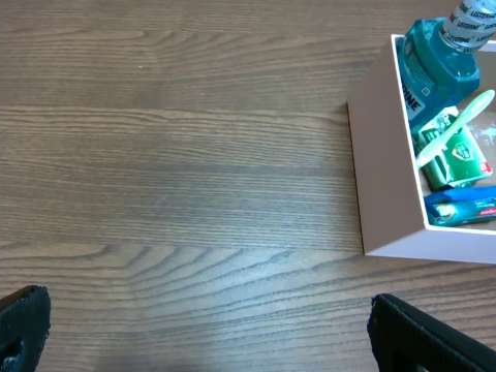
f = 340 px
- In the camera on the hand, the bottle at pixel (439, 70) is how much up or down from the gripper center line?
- 40 mm up
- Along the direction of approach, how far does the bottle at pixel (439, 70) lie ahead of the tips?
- 201 mm
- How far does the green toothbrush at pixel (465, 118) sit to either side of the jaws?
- 261 mm right
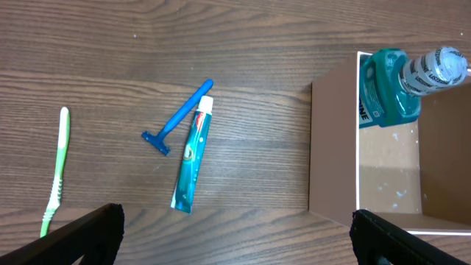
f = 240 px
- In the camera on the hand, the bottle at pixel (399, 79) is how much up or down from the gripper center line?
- 22 mm up
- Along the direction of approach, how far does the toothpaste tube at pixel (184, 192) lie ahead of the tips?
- 153 mm
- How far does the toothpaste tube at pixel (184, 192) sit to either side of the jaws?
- 61 mm left
